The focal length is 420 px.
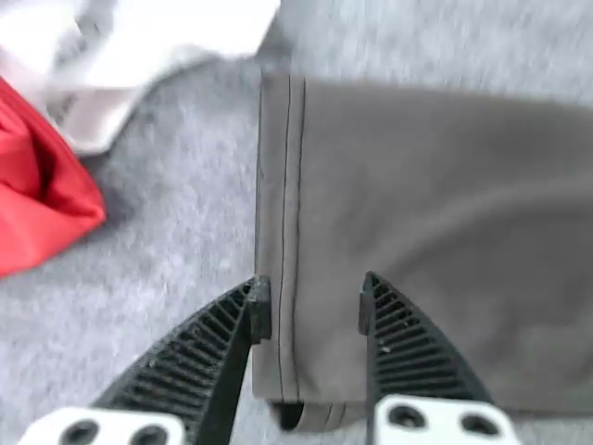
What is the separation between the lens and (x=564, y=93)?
0.199 m

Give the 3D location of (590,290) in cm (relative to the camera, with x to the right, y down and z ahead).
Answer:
(14.7, 3.5, 20.4)

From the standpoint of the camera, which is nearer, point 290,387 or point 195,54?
point 195,54

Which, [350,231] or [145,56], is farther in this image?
[350,231]

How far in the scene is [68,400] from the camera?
0.198 metres

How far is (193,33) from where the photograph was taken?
0.526 ft

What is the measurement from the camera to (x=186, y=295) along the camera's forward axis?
196 millimetres

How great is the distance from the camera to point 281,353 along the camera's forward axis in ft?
0.657

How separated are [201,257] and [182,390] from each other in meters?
0.114

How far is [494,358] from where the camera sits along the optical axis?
0.205 metres

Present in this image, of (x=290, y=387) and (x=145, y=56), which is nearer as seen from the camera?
(x=145, y=56)

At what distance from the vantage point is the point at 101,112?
7.34 inches

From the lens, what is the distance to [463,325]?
0.665 feet

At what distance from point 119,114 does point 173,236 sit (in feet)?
0.195

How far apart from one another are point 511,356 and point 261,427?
4.95 inches

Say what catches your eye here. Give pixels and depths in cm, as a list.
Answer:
- white shirt [158,47]: 17.2 cm
- red shirt [42,198]: 15.5 cm

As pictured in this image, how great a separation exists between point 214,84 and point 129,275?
96mm

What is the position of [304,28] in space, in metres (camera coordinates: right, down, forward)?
(0.008, -0.087, 0.193)
